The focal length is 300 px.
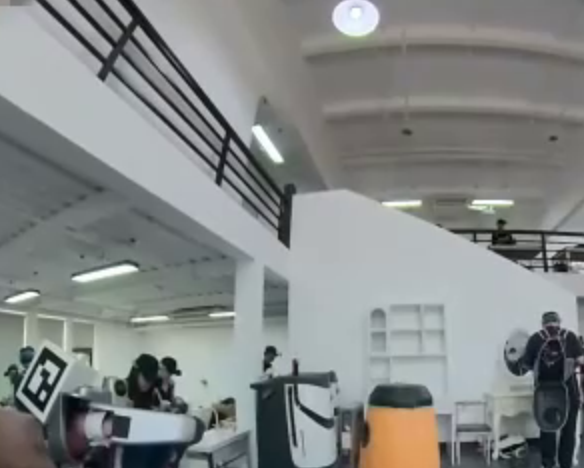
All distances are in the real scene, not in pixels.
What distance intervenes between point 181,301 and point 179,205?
4600mm

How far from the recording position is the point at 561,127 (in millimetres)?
4996

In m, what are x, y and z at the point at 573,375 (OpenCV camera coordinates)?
(2.311, 1.023, 1.604)

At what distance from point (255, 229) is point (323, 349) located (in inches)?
64.38

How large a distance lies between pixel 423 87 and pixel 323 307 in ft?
14.803

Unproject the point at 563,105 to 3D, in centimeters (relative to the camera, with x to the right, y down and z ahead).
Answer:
(488.7, -308.7, 467.3)

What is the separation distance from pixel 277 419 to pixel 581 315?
630.3 cm

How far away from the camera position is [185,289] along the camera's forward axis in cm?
557.3

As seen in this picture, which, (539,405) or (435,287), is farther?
(435,287)

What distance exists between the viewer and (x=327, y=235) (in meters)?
4.256

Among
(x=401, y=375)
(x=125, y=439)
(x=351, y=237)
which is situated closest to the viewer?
(x=125, y=439)

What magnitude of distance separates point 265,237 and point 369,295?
4.680ft

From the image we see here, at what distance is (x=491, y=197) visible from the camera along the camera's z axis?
23.910ft

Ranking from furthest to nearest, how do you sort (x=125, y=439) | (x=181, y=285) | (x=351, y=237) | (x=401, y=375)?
(x=181, y=285)
(x=351, y=237)
(x=401, y=375)
(x=125, y=439)

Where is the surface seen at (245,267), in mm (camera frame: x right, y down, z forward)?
(-519, 347, 3499)

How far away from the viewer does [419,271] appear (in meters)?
3.545

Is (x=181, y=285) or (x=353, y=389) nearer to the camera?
(x=353, y=389)

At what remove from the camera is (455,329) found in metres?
3.079

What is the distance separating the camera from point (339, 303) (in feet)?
12.394

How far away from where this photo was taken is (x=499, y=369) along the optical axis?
8.838 ft

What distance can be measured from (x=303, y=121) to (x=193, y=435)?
18.923 ft

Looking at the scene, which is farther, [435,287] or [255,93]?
[255,93]

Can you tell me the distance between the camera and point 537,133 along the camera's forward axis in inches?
210.08
